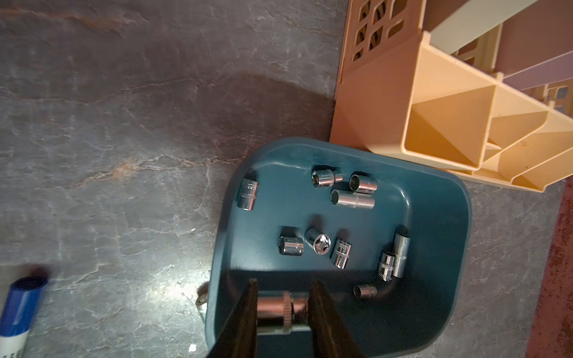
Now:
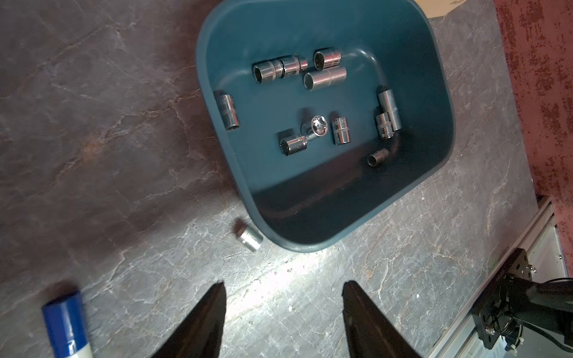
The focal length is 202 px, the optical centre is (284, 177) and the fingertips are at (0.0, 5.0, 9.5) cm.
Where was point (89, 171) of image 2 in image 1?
[111, 186]
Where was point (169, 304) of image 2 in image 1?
[110, 326]
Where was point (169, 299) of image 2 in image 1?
[113, 322]
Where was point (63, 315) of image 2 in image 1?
[23, 299]
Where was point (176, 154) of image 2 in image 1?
[187, 204]
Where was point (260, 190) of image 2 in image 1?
[236, 268]
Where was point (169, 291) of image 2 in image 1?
[117, 315]
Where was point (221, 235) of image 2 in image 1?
[186, 290]
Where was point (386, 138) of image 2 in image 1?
[381, 279]
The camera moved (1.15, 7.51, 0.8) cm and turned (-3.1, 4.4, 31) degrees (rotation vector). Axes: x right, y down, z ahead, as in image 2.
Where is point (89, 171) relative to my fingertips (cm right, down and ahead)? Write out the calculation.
Match in image 1: (111, 186)
Lens distortion: small
Corrected for the turn = (111, 186) rotated by (3.1, -4.4, -31) degrees = (114, 273)
Parallax in y = 273 - 171 = 102 px
Pixels from centre = 273 - 177 = 96 px
Depth = (focal length * move down - pixels from centre * move ahead) / parallax = (202 * 7.51 - 96 * 0.8) / 102 = (1517.02 - 76.8) / 102 = 1440.22 / 102 = 14.1 cm
Right of the camera = (x - centre x) * depth / focal length = (89 - 284) * 14.1 / 202 = -13.6 cm
Down from the camera = (y - centre y) * depth / focal length = (171 - 177) * 14.1 / 202 = -0.4 cm
From the fingertips = (right, down, depth) - fingertips = (-13.6, -0.4, 14.1) - (0.0, 5.0, 9.5) = (-13.6, -5.4, 4.6) cm
Between the fingers? no
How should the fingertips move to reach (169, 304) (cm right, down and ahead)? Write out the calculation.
Match in image 1: (110, 326)
Lens distortion: small
Corrected for the turn = (110, 326) rotated by (3.1, -4.4, -31) degrees = (194, 388)
Parallax in y = 388 - 304 = 84 px
Pixels from centre = 388 - 177 = 211 px
Depth = (focal length * move down - pixels from centre * move ahead) / parallax = (202 * 7.51 - 211 * 0.8) / 84 = (1517.02 - 168.8) / 84 = 1348.22 / 84 = 16.1 cm
Right of the camera ~ -9.2 cm
Down from the camera ~ 9.5 cm
From the fingertips = (right, down, depth) - fingertips = (-9.2, 9.5, 16.1) - (0.0, 5.0, 9.5) = (-9.2, 4.5, 6.6) cm
Between the fingers? no
